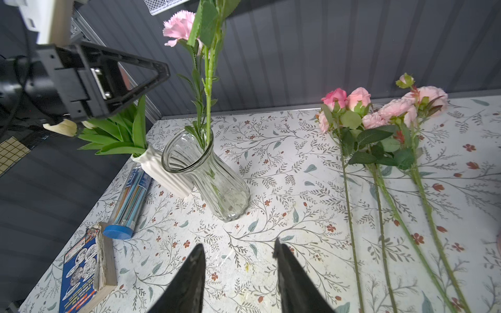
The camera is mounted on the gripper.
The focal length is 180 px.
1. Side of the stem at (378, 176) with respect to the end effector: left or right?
right
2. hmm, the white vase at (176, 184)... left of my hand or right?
left
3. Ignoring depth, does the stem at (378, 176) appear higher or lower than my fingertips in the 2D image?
higher
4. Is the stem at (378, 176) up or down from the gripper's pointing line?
down
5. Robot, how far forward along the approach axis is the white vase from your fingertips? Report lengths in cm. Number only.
32.1
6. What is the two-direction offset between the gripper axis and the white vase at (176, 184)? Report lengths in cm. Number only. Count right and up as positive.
-18.0, -19.0
